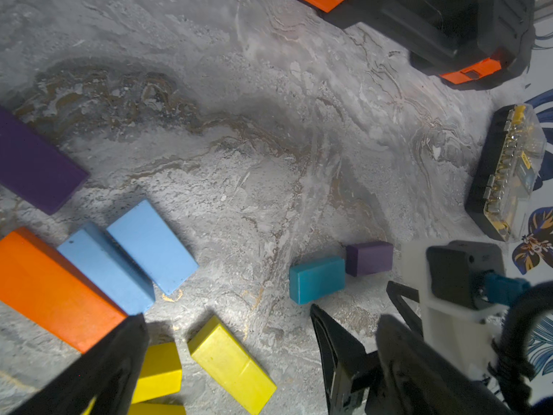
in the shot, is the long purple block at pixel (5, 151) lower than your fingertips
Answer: no
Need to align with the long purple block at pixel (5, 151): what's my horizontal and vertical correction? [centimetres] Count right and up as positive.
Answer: (-13.2, +4.9)
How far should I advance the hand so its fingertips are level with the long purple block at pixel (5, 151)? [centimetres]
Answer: 5.9
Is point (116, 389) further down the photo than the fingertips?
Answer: yes
